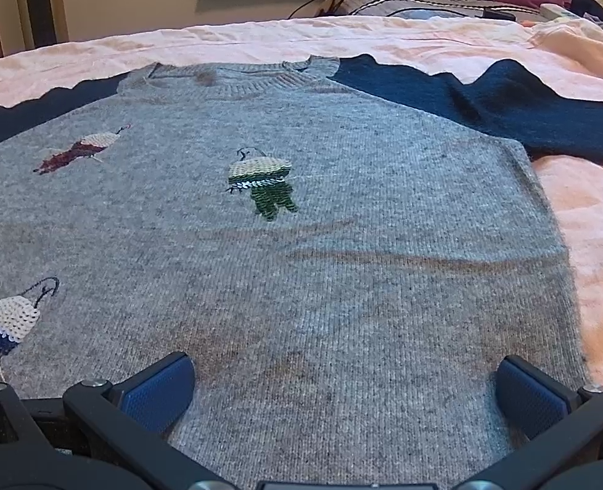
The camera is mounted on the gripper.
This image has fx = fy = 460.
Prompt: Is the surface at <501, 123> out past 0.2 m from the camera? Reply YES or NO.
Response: YES

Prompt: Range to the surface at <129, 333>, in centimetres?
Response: ~15.6 cm

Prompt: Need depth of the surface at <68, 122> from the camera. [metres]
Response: ~0.332 m

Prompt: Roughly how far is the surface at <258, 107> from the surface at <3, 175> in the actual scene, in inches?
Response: ~7.6 in

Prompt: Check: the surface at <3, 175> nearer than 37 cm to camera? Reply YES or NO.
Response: YES

